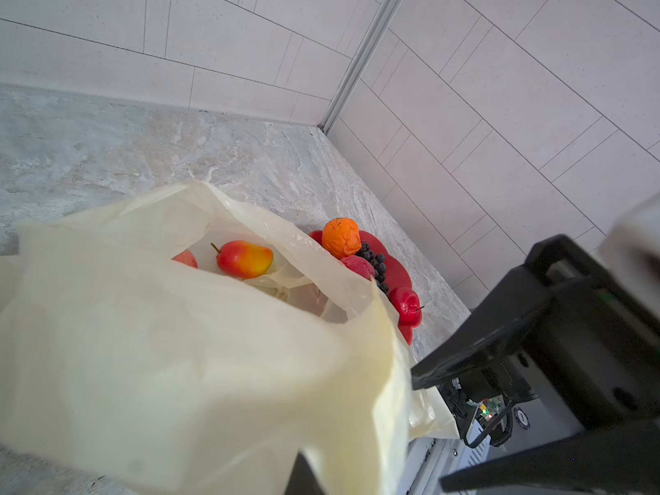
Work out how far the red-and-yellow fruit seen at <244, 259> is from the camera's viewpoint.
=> ~0.388 metres
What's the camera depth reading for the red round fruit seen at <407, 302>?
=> ~0.492 metres
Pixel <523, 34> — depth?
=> ~0.634 metres
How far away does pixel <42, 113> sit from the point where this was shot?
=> ~0.401 metres
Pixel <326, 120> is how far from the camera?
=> ~0.974 metres
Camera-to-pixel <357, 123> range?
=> ~0.929 metres
